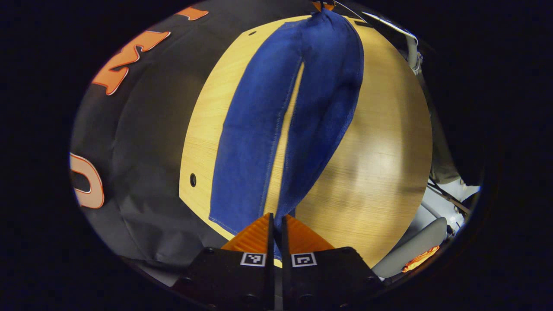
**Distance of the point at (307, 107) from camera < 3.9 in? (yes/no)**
no

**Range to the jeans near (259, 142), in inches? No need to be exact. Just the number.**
7

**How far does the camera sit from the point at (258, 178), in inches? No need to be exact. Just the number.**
7

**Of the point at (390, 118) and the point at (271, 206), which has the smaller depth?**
point at (390, 118)

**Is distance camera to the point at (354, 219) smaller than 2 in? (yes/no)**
no

